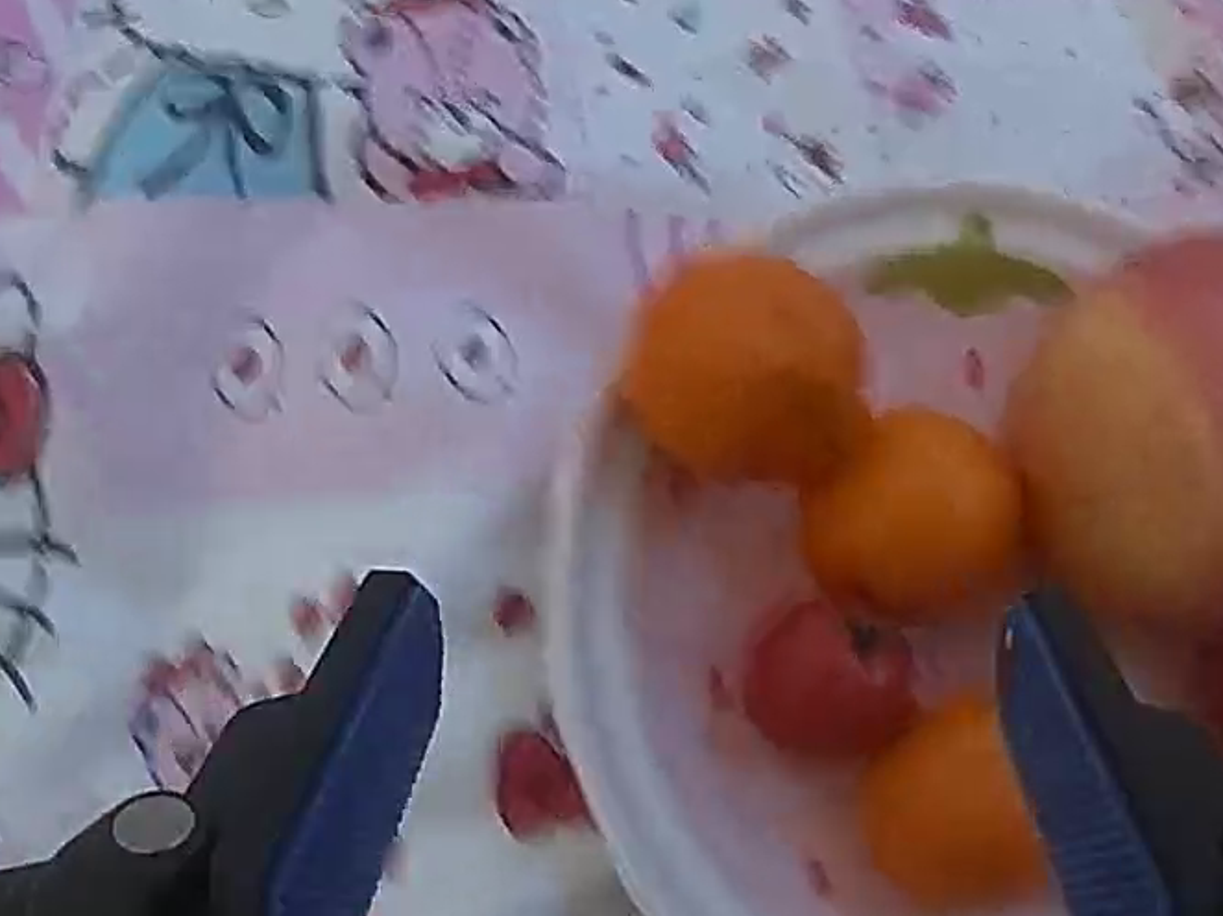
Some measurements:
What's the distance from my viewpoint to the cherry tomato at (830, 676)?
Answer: That's 18.9 cm.
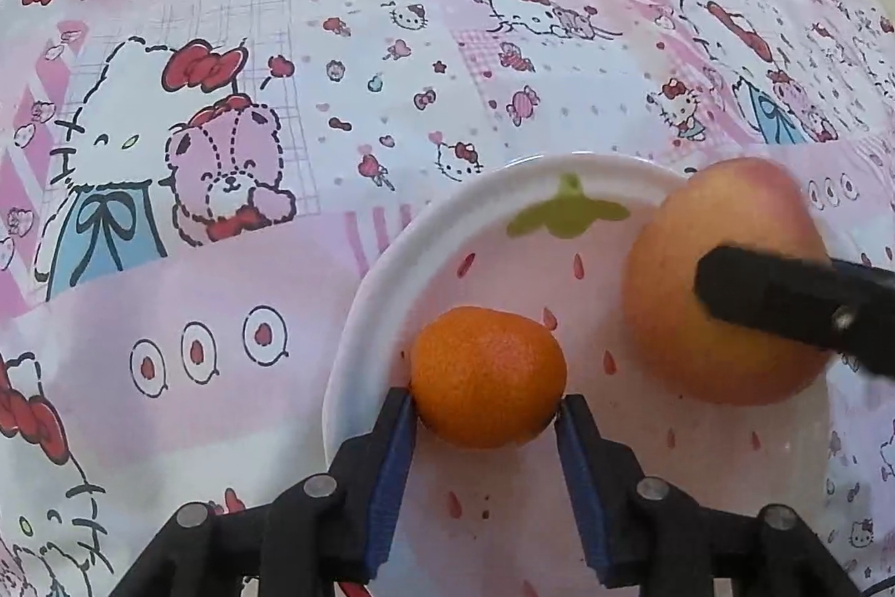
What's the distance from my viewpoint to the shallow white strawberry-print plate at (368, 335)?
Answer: That's 12.1 cm.
